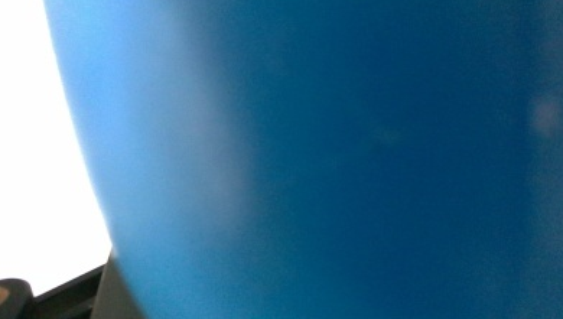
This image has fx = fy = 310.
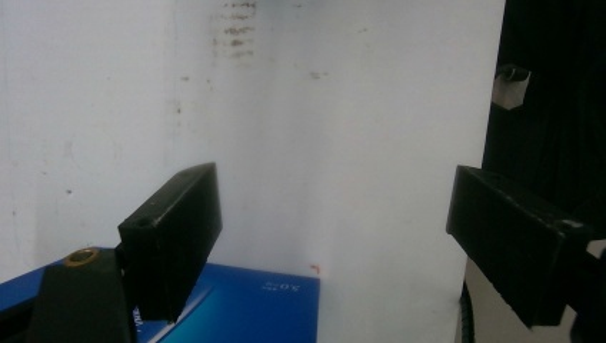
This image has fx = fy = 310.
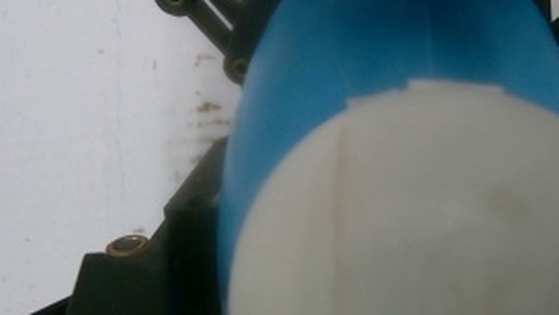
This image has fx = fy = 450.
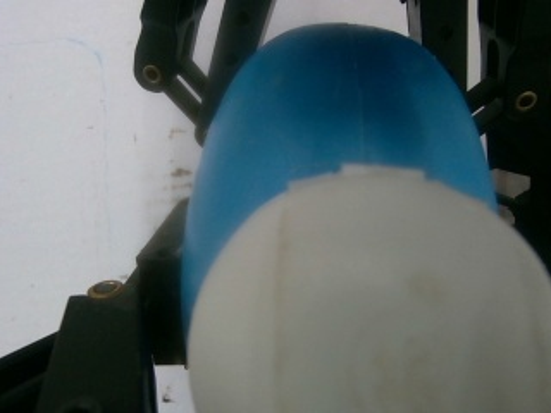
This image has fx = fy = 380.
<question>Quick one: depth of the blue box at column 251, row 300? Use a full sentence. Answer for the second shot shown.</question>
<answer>From the lens, the blue box at column 251, row 300 is about 26.2cm away.</answer>
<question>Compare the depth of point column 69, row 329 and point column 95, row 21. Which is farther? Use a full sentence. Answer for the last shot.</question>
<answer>Of point column 69, row 329 and point column 95, row 21, the camera is farther from point column 95, row 21.</answer>
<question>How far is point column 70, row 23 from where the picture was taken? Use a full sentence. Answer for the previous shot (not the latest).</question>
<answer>The range from the camera to point column 70, row 23 is 32.4cm.</answer>
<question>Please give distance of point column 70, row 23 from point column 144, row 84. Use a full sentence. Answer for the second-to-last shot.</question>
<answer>As the crow flies, point column 70, row 23 to point column 144, row 84 is 6.8cm.</answer>
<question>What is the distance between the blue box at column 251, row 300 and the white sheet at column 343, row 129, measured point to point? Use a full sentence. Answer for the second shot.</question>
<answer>The straight-line distance between the blue box at column 251, row 300 and the white sheet at column 343, row 129 is 17.4cm.</answer>
